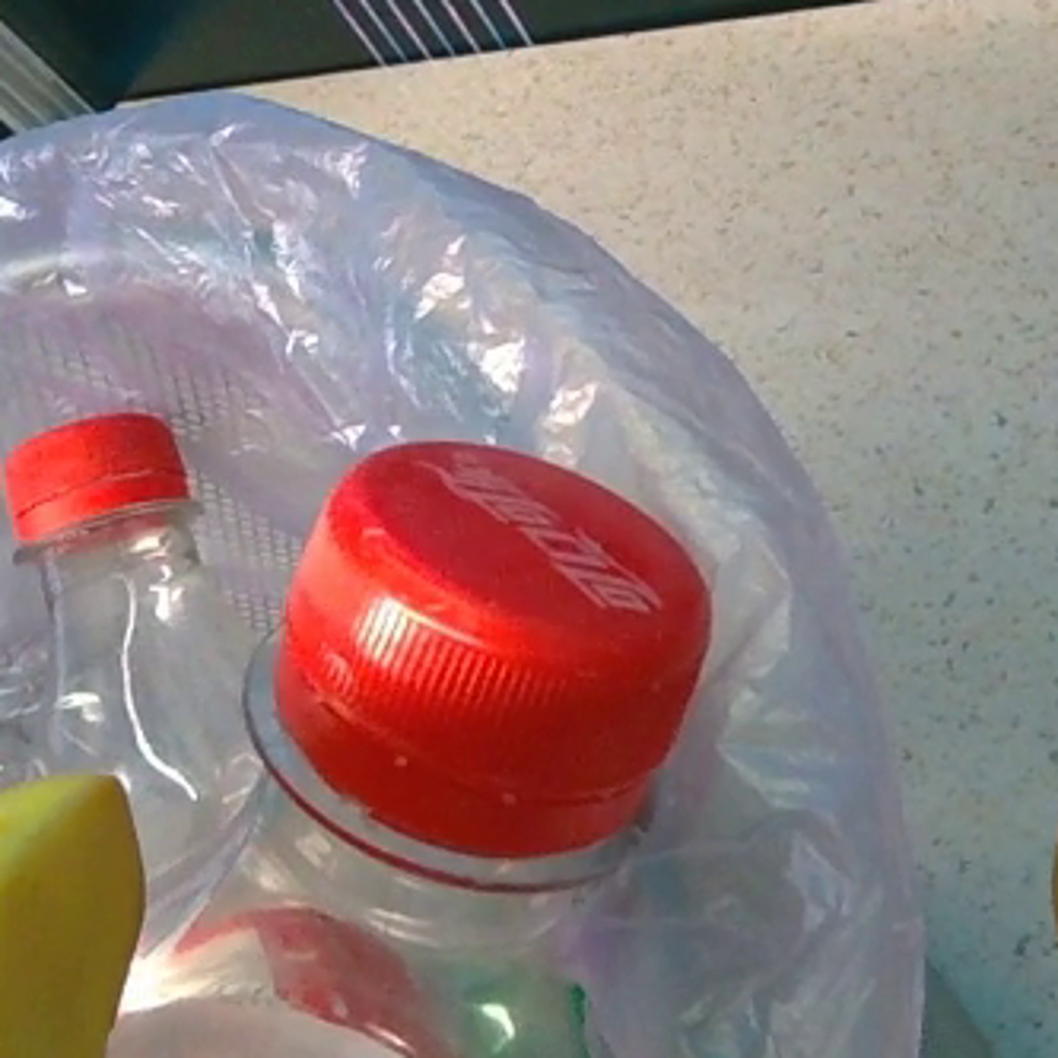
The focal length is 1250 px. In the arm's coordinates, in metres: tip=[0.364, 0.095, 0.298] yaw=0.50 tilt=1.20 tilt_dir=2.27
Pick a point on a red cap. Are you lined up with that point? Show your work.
Red cap: pixel (484, 630)
Going straight down, the gripper lands at: (594, 836)
Offset right in the picture ≈ 0.001 m
Offset up in the picture ≈ 0.008 m
Picture right, in the arm's axes = (cos(yaw), sin(yaw)) = (cos(0.50), sin(0.50)) = (0.878, 0.479)
Picture up, in the arm's axes = (-sin(yaw), cos(yaw)) = (-0.479, 0.878)
Move = offset right · picture right + offset up · picture up = 0.001 · (0.878, 0.479) + 0.008 · (-0.479, 0.878) = (-0.003, 0.008) m
Goal = tip + move = (0.364, 0.095) + (-0.003, 0.008) = (0.361, 0.103) m
Distance to move = √((-0.003)² + 0.008²) = 0.009 m
Lined up (within 0.02 m)? 0.009 < 0.02, so yes
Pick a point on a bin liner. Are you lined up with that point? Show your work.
Bin liner: pixel (605, 332)
Going straight down, the gripper lands at: (594, 836)
Offset right in the picture ≈ 0.004 m
Offset up in the picture ≈ 0.045 m
Picture right, in the arm's axes = (cos(yaw), sin(yaw)) = (cos(0.50), sin(0.50)) = (0.878, 0.479)
Picture up, in the arm's axes = (-sin(yaw), cos(yaw)) = (-0.479, 0.878)
Move = offset right · picture right + offset up · picture up = 0.004 · (0.878, 0.479) + 0.045 · (-0.479, 0.878) = (-0.018, 0.041) m
Goal = tip + move = (0.364, 0.095) + (-0.018, 0.041) = (0.346, 0.136) m
Distance to move = √((-0.018)² + 0.041²) = 0.045 m
Lined up (within 0.02 m)? 0.045 ≥ 0.02, so no
